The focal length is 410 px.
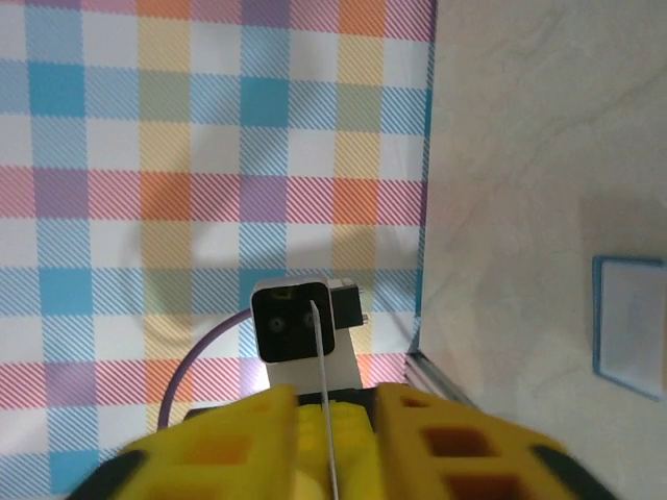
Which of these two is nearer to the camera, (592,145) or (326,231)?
(592,145)

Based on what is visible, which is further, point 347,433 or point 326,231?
point 326,231

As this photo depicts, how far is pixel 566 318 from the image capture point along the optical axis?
39.2 centimetres

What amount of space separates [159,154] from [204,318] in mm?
309

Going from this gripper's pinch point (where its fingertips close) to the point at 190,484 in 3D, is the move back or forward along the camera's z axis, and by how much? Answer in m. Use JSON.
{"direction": "back", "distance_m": 0.033}

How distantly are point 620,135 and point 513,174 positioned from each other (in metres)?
0.15

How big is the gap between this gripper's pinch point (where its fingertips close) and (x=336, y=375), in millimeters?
129

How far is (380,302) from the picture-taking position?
32.23 inches

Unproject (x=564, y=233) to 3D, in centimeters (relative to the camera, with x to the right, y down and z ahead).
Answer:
(22.9, -1.7, 39.6)

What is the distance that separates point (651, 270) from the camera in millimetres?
295

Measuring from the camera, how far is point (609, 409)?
341mm

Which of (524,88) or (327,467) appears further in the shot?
(524,88)

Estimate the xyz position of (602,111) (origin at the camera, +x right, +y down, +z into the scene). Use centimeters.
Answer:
(23.7, -12.1, 35.1)

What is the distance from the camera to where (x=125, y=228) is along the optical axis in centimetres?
73.0

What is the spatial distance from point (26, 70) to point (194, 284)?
0.45m

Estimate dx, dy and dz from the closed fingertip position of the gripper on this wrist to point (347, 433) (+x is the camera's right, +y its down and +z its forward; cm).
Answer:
(0.6, 3.7, 6.9)

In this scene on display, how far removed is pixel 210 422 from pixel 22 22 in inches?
34.27

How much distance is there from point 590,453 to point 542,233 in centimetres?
21.0

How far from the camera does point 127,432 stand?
77.3cm

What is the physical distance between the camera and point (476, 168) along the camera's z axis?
565mm

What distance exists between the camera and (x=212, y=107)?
0.73 metres

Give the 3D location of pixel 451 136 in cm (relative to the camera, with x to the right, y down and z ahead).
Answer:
(19.3, -17.9, 64.0)

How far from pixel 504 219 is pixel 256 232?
1.447 ft

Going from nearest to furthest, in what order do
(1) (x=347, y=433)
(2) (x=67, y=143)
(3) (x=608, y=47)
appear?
(1) (x=347, y=433) < (3) (x=608, y=47) < (2) (x=67, y=143)

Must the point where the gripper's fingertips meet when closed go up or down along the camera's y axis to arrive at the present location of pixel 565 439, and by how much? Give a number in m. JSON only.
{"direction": "down", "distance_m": 0.146}

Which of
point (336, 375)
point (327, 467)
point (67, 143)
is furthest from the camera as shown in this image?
point (67, 143)

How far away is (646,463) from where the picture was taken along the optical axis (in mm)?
309
